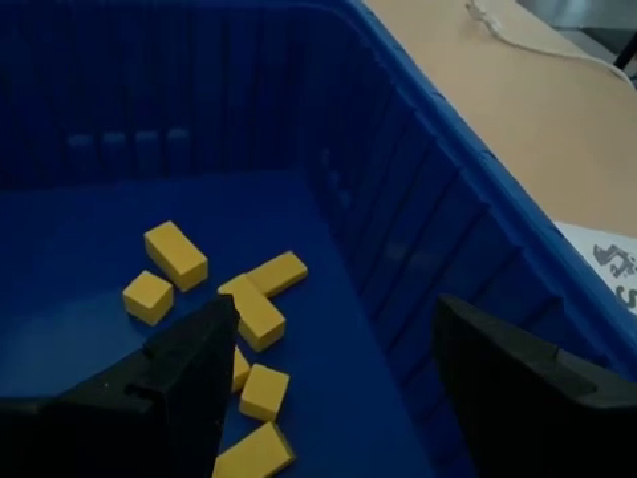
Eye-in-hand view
[request] Because of the yellow block seen at 174,252, which side of the frame is the safe lane, left or right?
[reply] right
[request] Is the claim 'the yellow block seen at 174,252 is not on the right side of the photo' correct?
[reply] yes
